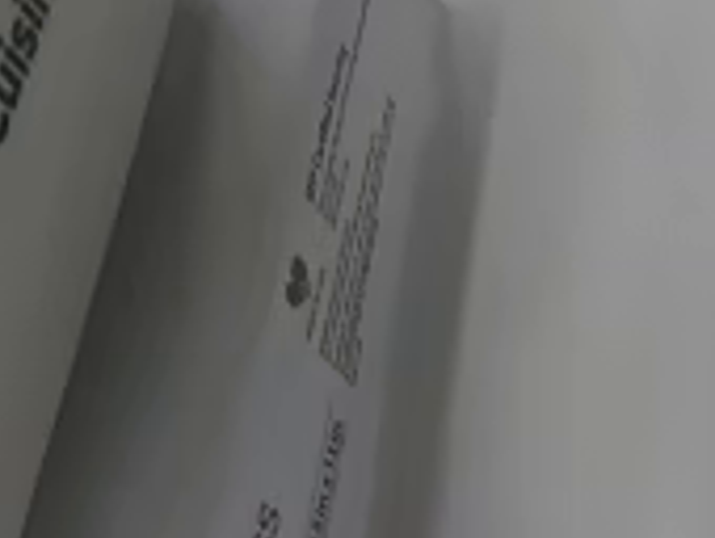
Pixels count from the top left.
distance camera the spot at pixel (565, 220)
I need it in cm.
25.4
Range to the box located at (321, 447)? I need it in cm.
21.5
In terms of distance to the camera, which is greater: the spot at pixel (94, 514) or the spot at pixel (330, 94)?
spot at pixel (330, 94)
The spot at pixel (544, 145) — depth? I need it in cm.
26.5
